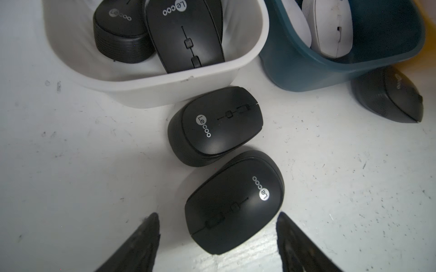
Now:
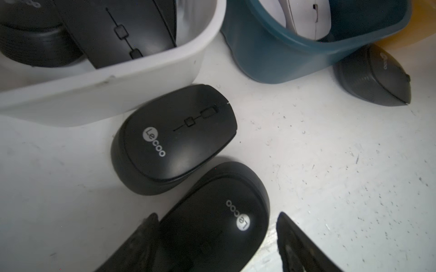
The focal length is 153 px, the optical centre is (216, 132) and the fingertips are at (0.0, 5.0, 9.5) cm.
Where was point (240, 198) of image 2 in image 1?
[263, 176]
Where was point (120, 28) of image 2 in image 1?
[188, 41]
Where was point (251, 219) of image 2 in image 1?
[270, 193]
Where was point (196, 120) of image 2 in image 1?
[233, 114]
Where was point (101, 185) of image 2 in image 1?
[157, 155]
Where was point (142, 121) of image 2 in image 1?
[195, 110]
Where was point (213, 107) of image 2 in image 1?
[246, 105]
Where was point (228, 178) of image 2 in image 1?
[255, 160]
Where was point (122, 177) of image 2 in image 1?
[175, 149]
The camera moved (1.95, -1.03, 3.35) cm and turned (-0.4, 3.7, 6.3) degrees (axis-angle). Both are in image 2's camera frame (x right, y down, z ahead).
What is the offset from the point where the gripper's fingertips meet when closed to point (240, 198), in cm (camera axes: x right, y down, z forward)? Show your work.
Same point in image 1: (263, 176)
Lens distortion: small
Corrected for the turn = (263, 176) rotated by (0.4, -3.7, -6.3) degrees = (257, 169)
Disparity in y = 169 − 198 = -29 px
Pixels from centre = 169 − 132 = 37 px
Depth = (focal length × move down − pixels from centre × move ahead) ÷ disparity = (153 × (-1.03) − 37 × 3.35) ÷ (-29) = (-157.59 − 123.95) ÷ (-29) = -281.54 ÷ (-29) = 9.7 cm
Right of the camera ≈ 1.5 cm
Down from the camera ≈ 3.9 cm
From the fingertips = (right, down, depth) − fingertips = (1.5, 3.9, 9.7) − (0.0, 5.0, 9.5) = (1.5, -1.1, 0.2) cm
Would closing now pinch that exact spot? maybe
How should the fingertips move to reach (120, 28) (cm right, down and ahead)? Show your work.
Same point in image 1: (188, 41)
Lens distortion: small
Corrected for the turn = (188, 41) rotated by (0.4, -3.7, -6.3) degrees = (167, 42)
Disparity in x = 167 − 120 = 47 px
Pixels from centre = 167 − 216 = -49 px
Depth = (focal length × move right − pixels from centre × move ahead) ÷ disparity = (153 × 1.95 − (-49) × 3.35) ÷ 47 = (298.35 − (-164.15)) ÷ 47 = 462.5 ÷ 47 = 9.8 cm
Right of the camera ≈ -6.2 cm
Down from the camera ≈ -6.3 cm
From the fingertips = (right, down, depth) − fingertips = (-6.2, -6.3, 9.8) − (0.0, 5.0, 9.5) = (-6.2, -11.3, 0.3) cm
Would closing now pinch that exact spot? no
